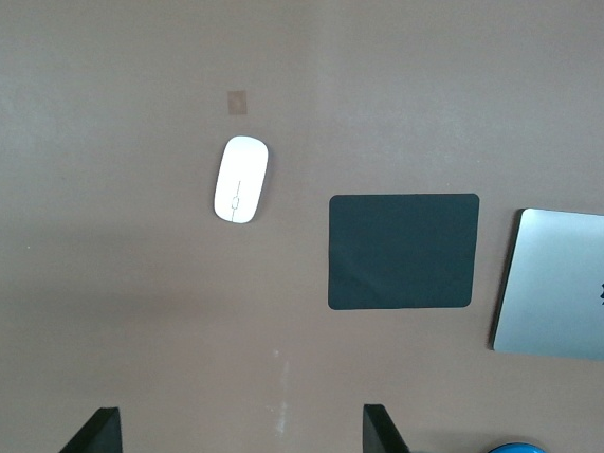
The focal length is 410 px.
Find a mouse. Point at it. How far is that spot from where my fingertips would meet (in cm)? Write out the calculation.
Where the fingertips would meet: pixel (244, 413), depth ≈ 16.4 cm
Mouse: pixel (246, 153), depth ≈ 54.2 cm
Forward = object depth − fingertip depth = 54.2 − 16.4 = 37.8 cm
Right of the fingertips ≈ -2.0 cm
Down from the fingertips ≈ -20.0 cm
Distance = √(forward² + right² + down²) = √(37.8² + (-2.0)² + (-20.0)²) = 42.8 cm
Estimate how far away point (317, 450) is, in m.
0.63
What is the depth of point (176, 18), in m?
0.51
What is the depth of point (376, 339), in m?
0.60
